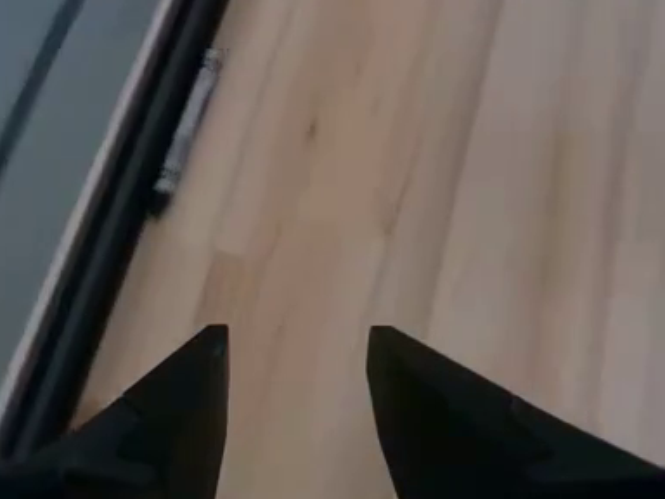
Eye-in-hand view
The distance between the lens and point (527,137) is 9.0 inches.
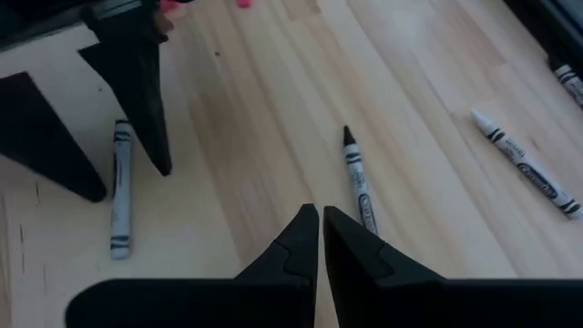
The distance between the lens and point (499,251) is 6.9 inches.
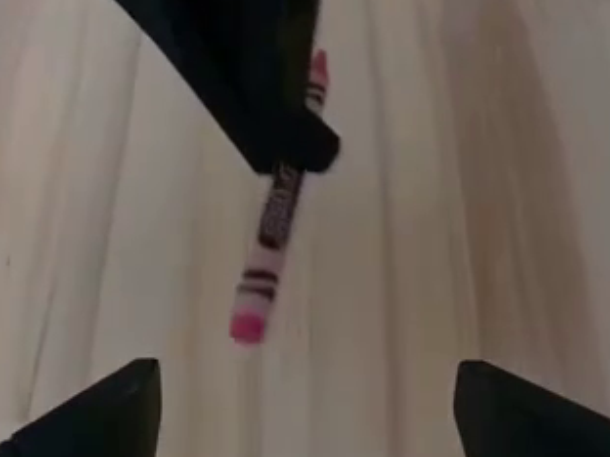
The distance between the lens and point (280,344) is 7.0 inches.
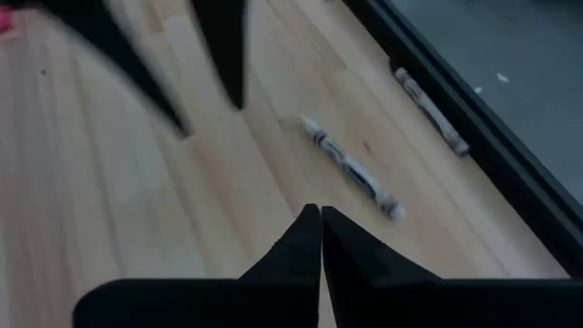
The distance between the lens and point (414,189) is 7.4 inches.
